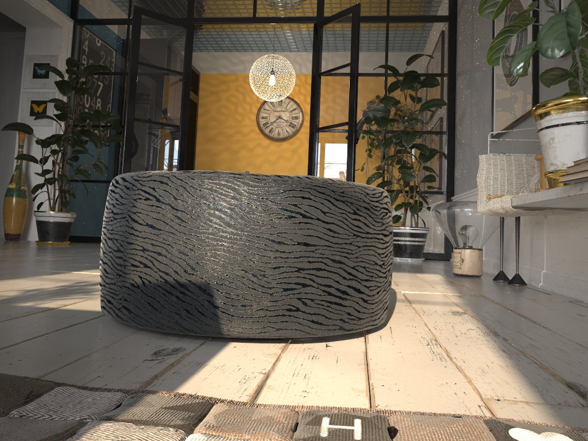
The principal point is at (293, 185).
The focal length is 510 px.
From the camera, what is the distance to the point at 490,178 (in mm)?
2462

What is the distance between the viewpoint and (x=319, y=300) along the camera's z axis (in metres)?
1.00

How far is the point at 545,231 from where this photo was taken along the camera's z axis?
8.01 feet

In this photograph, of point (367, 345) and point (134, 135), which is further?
point (134, 135)

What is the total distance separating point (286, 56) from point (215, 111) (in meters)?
1.40

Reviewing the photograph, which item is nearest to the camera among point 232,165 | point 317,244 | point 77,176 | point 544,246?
point 317,244

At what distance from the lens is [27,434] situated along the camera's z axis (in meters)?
0.48

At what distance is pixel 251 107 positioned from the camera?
7.90 m

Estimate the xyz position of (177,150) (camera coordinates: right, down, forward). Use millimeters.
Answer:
(-1174, -354, 5129)

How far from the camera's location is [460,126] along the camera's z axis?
4600 millimetres

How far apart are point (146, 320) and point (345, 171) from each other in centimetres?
369

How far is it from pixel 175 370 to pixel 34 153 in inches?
201

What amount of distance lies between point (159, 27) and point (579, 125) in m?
4.39

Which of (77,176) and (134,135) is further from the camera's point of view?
(77,176)

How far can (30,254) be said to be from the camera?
3248mm

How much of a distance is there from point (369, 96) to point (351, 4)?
3.18ft

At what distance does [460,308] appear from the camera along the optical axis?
5.44 feet

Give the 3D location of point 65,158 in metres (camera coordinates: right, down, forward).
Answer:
(-2.08, -0.25, 4.63)

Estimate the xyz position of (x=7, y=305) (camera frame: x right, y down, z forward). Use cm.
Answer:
(-74, 31, 131)

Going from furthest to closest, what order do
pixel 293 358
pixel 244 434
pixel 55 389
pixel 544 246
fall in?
pixel 544 246 > pixel 293 358 > pixel 55 389 > pixel 244 434

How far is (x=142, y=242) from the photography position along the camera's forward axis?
1.02m

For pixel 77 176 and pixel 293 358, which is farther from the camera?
pixel 77 176

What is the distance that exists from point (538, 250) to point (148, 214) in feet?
7.06
